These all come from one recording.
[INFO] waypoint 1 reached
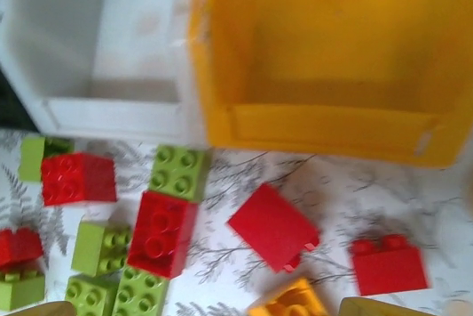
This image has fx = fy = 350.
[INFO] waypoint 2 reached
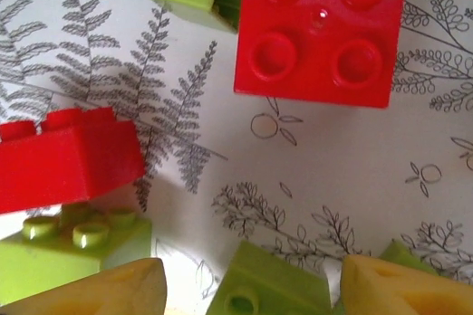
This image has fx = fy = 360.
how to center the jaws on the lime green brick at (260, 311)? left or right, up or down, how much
0.002 m to the right; 0.014 m down
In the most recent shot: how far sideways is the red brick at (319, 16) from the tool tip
0.012 m to the right
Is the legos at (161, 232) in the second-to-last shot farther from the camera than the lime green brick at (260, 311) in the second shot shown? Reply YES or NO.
YES
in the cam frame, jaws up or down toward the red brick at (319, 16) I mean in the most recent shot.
up
